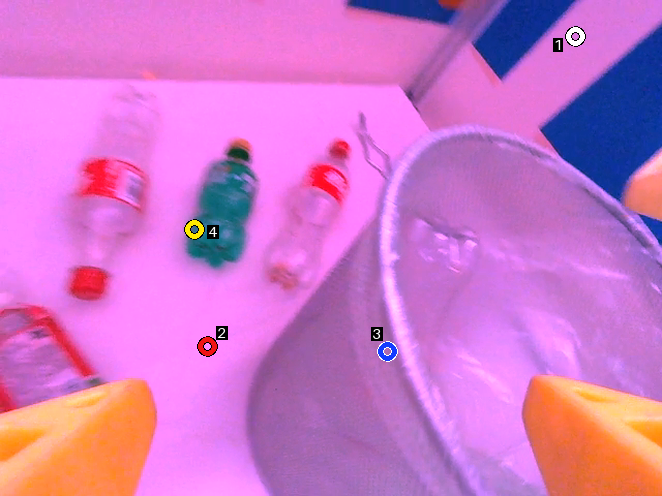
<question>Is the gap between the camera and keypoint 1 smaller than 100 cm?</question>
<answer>yes</answer>
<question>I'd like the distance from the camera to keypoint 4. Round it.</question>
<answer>roughly 40 cm</answer>
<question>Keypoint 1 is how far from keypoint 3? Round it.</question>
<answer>roughly 69 cm</answer>
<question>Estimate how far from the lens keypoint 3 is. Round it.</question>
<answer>roughly 16 cm</answer>
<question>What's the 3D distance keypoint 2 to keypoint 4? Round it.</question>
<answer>roughly 11 cm</answer>
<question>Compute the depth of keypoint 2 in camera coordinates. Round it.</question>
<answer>roughly 39 cm</answer>
